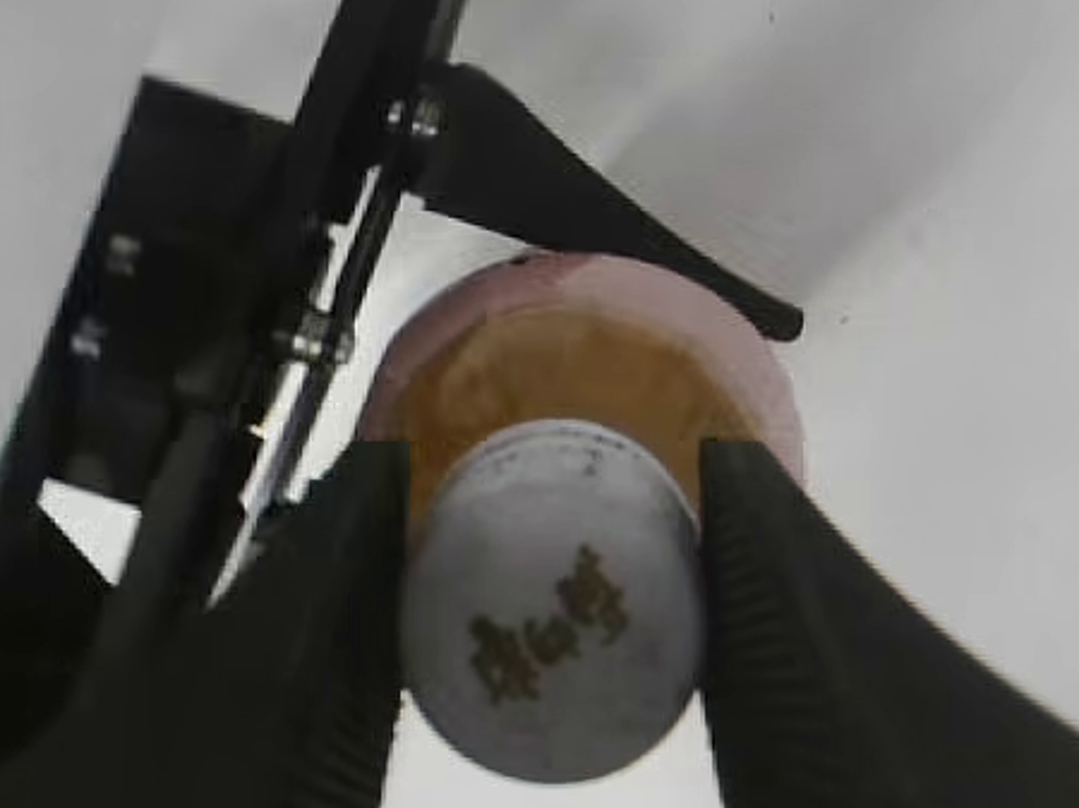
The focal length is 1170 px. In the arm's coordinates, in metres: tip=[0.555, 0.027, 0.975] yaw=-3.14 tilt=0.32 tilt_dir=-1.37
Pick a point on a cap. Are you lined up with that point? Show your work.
Cap: at (552, 600)
Going straight down, the gripper lands at: (557, 529)
Error right in the image ≈ 0.001 m
Error up in the image ≈ 0.001 m
Image right, in the arm's axes = (cos(yaw), sin(yaw)) = (cos(-3.14), sin(-3.14)) = (-1.000, -0.002)
Image up, in the arm's axes = (-sin(yaw), cos(yaw)) = (0.002, -1.000)
Move = error right × image right + error up × image up = 0.001 × (-1.000, -0.002) + 0.001 × (0.002, -1.000) = (-0.001, -0.001) m
Goal = tip + move = (0.555, 0.027) + (-0.001, -0.001) = (0.554, 0.026) m
Length of the move = √((-0.001)² + (-0.001)²) = 0.001 m
Lined up (within 0.02 m)? 0.001 < 0.02, so yes
